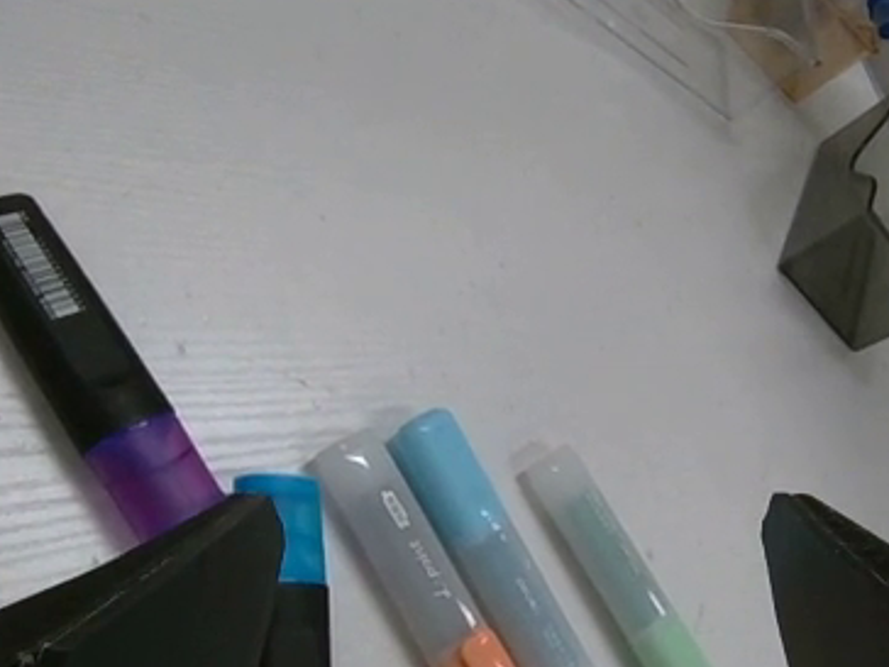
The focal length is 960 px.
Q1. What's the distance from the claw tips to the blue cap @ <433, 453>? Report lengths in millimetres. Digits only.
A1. 166

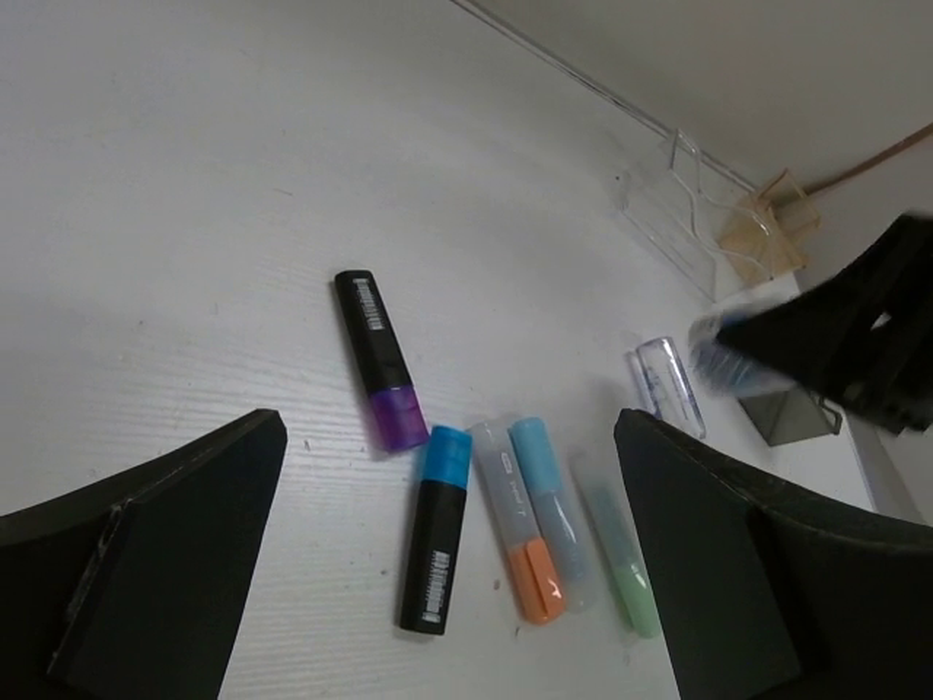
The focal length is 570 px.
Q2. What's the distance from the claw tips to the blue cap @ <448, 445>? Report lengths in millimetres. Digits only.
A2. 166

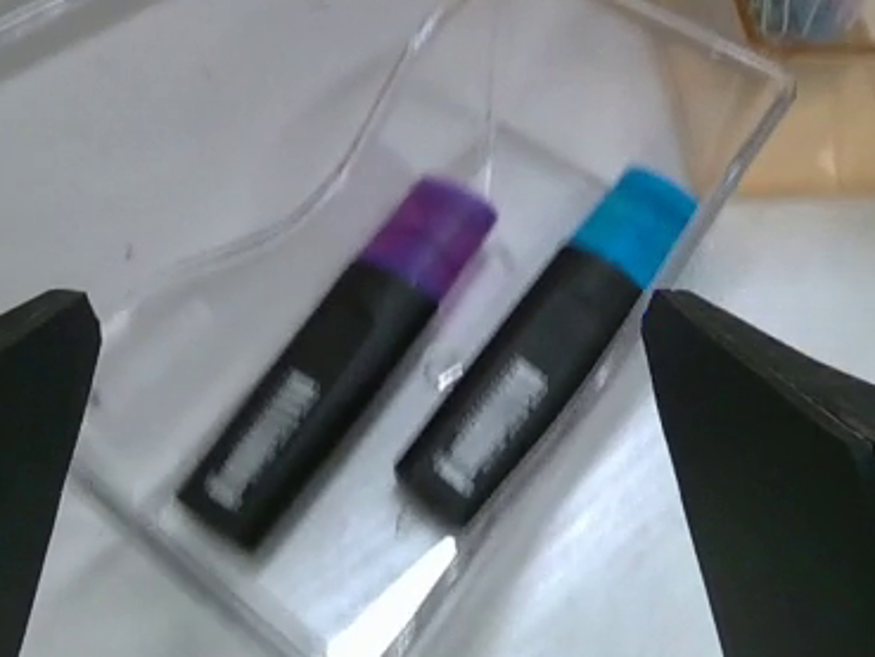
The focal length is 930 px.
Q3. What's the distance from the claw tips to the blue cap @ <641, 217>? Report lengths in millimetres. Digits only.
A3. 112

